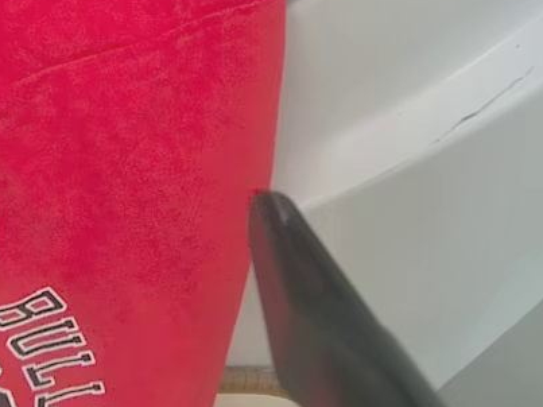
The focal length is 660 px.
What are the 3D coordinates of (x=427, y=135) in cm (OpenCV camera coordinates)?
(5.5, -2.4, 25.1)

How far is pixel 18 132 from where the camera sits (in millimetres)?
174

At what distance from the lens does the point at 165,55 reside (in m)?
0.18

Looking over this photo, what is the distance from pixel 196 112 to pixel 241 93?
14 millimetres

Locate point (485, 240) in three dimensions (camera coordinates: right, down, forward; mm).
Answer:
(91, 16, 314)

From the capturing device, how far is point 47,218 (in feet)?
0.62

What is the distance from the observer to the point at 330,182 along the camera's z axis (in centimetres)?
26.0

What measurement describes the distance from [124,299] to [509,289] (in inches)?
8.65

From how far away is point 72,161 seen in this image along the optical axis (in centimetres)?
18.3

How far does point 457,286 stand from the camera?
0.34 metres

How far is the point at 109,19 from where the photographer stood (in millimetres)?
173

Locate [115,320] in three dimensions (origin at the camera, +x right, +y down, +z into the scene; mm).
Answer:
(-50, 39, 211)

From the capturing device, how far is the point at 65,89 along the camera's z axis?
0.571 ft

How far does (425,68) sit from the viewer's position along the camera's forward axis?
239 mm
